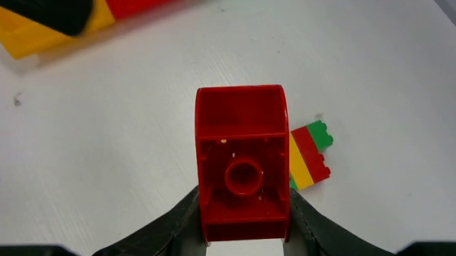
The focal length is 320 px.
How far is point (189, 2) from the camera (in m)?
0.42
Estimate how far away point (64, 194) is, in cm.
34.5
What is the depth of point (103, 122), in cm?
37.0
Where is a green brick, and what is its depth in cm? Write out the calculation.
Pixel: (317, 129)
Edge pixels: (314, 122), (327, 148)
Apparent size = sqrt((327 - 314)^2 + (148 - 122)^2) = 29 px
Real size: about 3.2 cm
Depth = focal length * real size / apparent size = 320 * 3.2 / 29 = 35.3 cm
